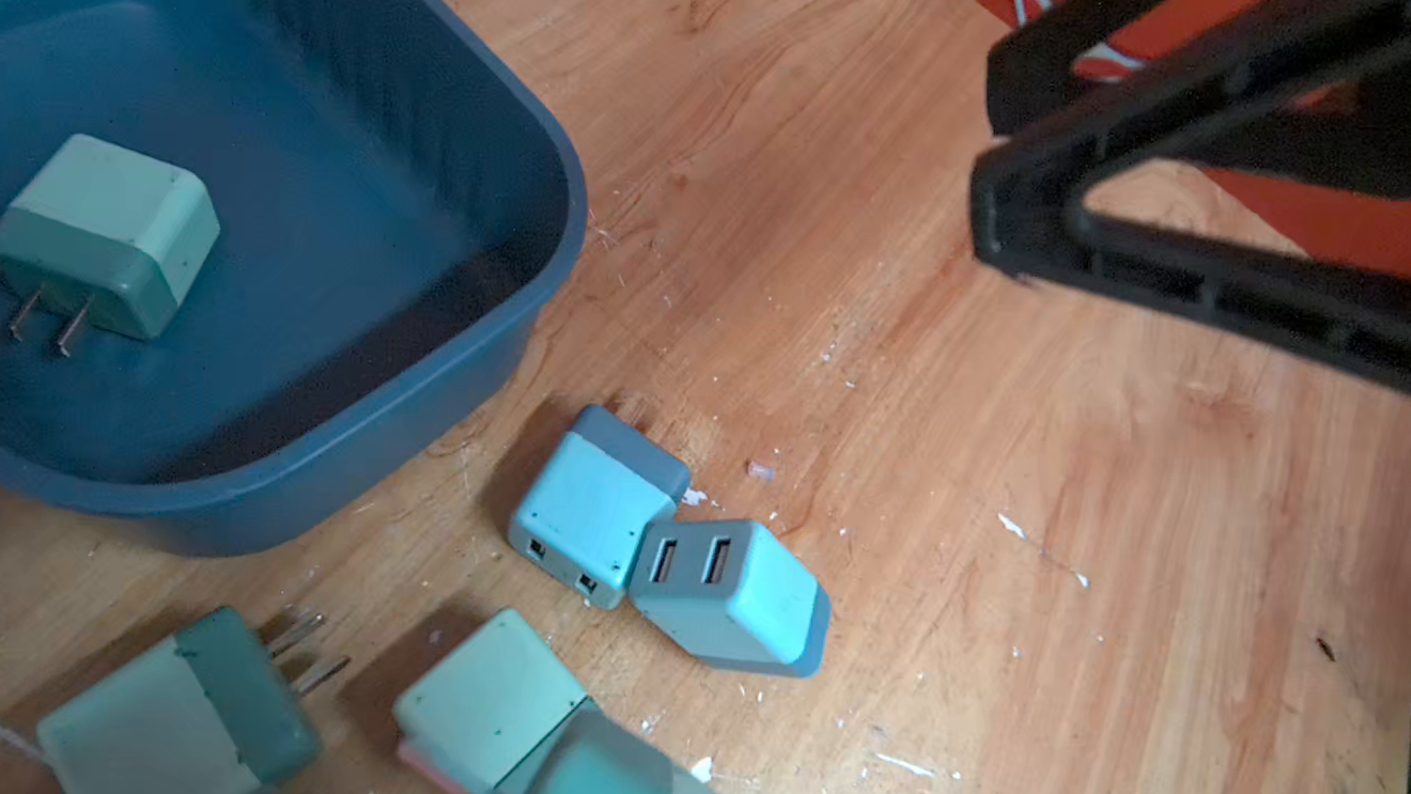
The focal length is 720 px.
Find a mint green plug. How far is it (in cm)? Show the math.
Location: (105, 234)
Edge pixels: (63, 314), (143, 155)
Apparent size = sqrt((143 - 63)**2 + (314 - 155)**2) = 178 px
Physical size ~ 5.0 cm
Distance from the camera = focal length * physical size / apparent size = 720 * 5.0 / 178 = 20.2 cm
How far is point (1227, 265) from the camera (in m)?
0.107
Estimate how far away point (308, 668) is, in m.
0.199
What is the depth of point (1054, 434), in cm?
30.7
